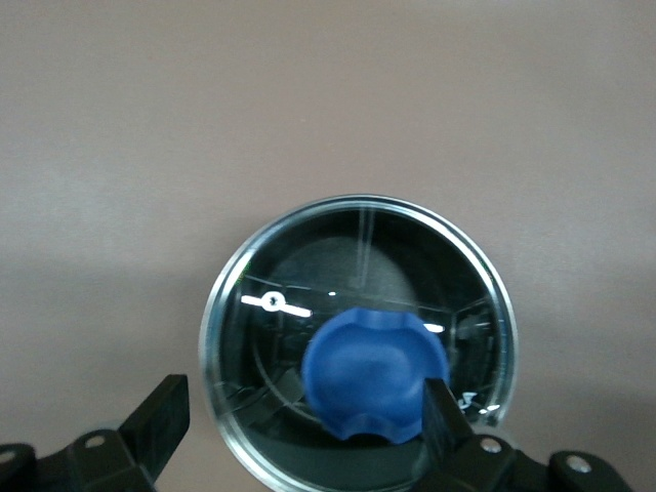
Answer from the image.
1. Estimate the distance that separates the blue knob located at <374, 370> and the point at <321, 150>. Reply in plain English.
Best guess: 0.190 m.
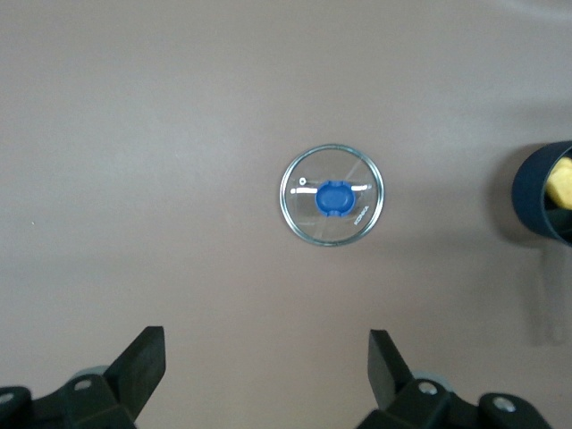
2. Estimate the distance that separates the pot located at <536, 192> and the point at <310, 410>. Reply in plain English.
Best guess: 0.526 m.
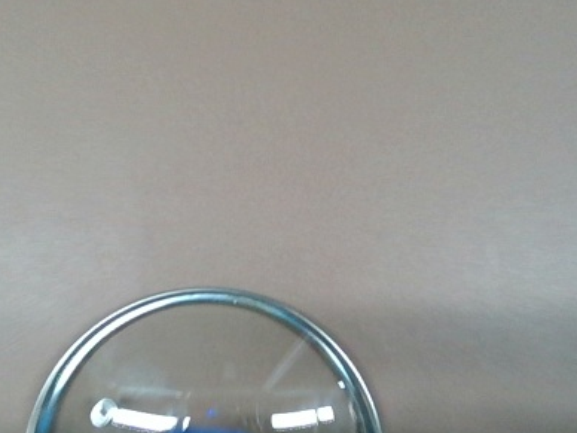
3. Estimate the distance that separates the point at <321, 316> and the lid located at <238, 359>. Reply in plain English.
Best guess: 0.047 m.
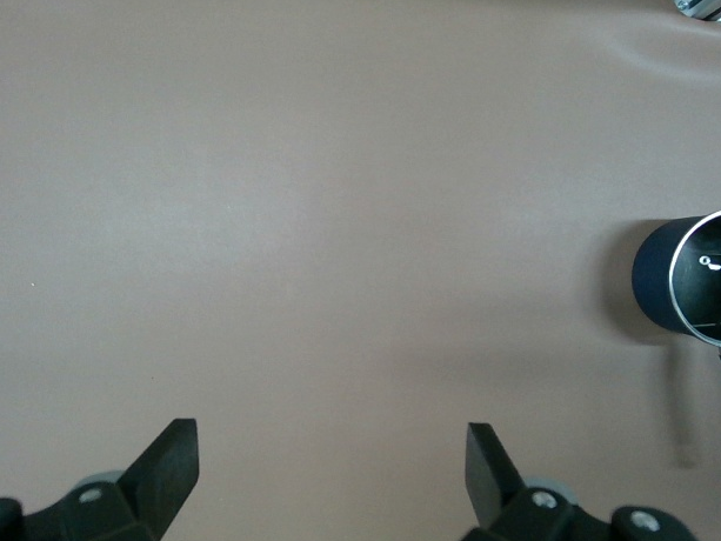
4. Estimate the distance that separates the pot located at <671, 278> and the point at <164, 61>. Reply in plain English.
Best guess: 0.707 m.
